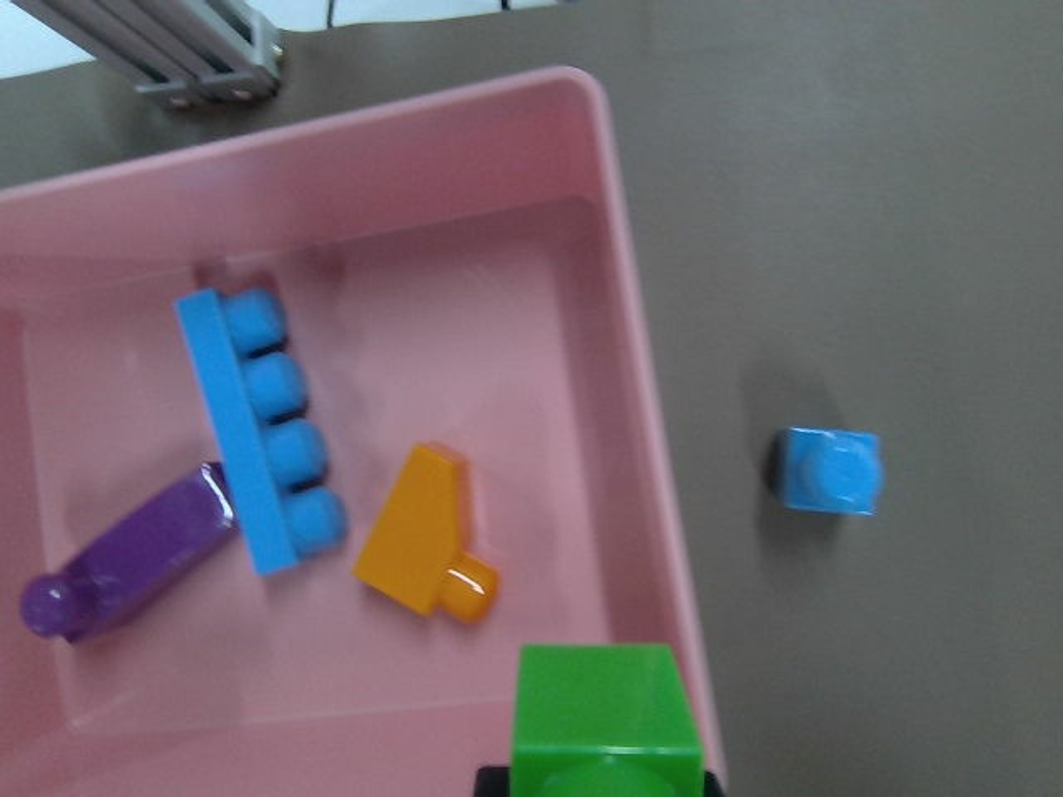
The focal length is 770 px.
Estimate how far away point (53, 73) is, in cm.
40.1
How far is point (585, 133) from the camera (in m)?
0.280
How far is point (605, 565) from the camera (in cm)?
34.3
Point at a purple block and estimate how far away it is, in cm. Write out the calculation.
Pixel: (156, 543)
Edge pixels: (111, 528), (157, 595)
Span in pixels = sqrt((157 - 111)^2 + (595 - 528)^2) = 81 px
Real span ≈ 3.6 cm
Depth = focal length * real span / span in pixels = 770 * 3.6 / 81 = 34.2 cm
